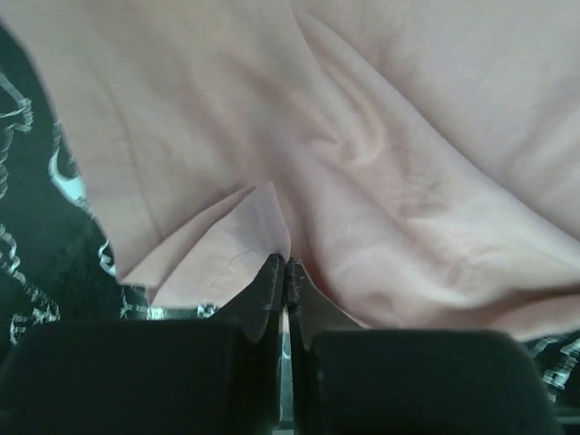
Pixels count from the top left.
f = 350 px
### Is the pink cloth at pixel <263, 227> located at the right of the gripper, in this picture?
no

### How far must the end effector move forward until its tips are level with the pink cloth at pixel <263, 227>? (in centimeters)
2.7 cm

